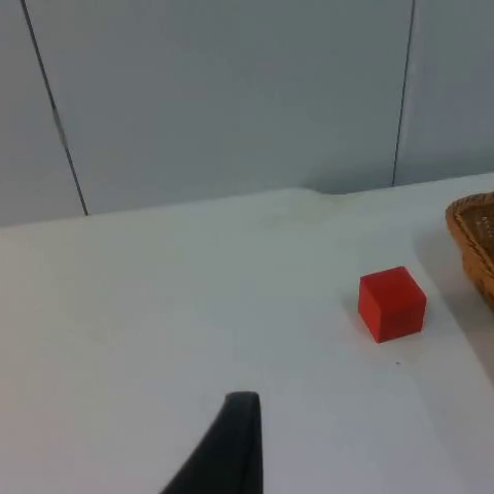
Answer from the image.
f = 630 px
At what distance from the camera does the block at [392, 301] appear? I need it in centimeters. about 58.3 centimeters
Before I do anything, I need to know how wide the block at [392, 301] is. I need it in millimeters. about 67 millimeters
